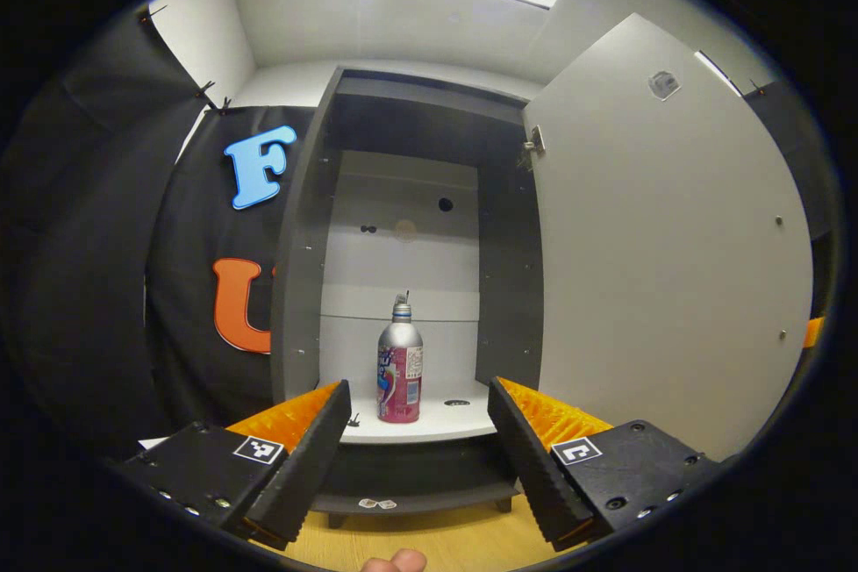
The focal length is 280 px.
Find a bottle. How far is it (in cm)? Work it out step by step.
Pixel: (400, 368)
Endpoints: (377, 357), (422, 358)
Apparent span = √((422 - 377)² + (358 - 357)²) = 45 px
Actual span ≈ 5.6 cm
Distance from the camera = focal length × actual span / apparent span = 280 × 5.6 / 45 = 34.8 cm
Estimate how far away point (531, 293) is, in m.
0.409
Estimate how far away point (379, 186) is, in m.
0.599
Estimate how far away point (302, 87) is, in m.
1.278
